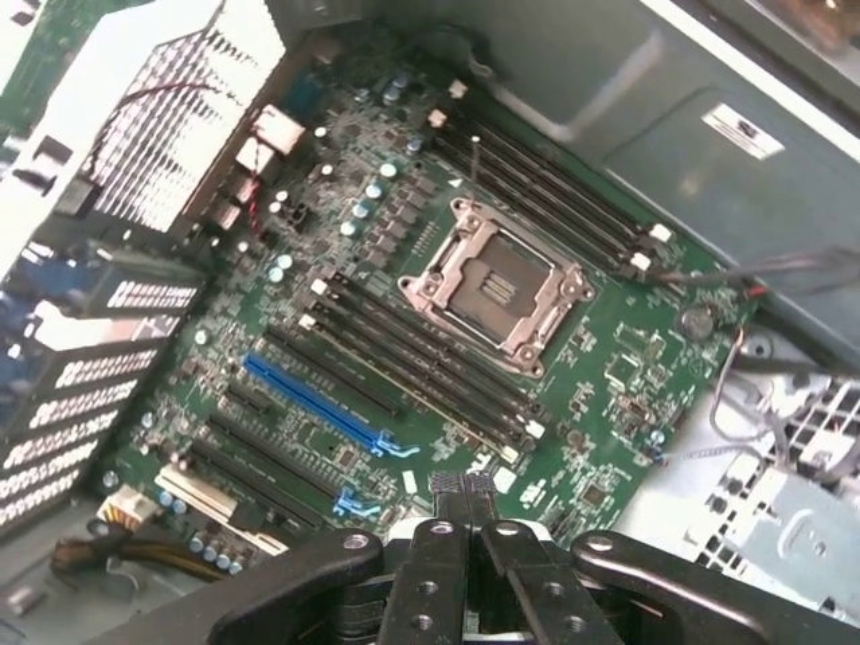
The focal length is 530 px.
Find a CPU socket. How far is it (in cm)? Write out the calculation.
Pixel: (493, 285)
Edges: (440, 250), (558, 327)
Size in pixels = sqrt((558 - 440)^2 + (327 - 250)^2) = 141 px
True size: about 8.4 cm
Depth = focal length * true size / size in pixels = 530 * 8.4 / 141 = 31.6 cm
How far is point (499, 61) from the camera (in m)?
0.28
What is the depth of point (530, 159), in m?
0.32
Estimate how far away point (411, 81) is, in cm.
31.3
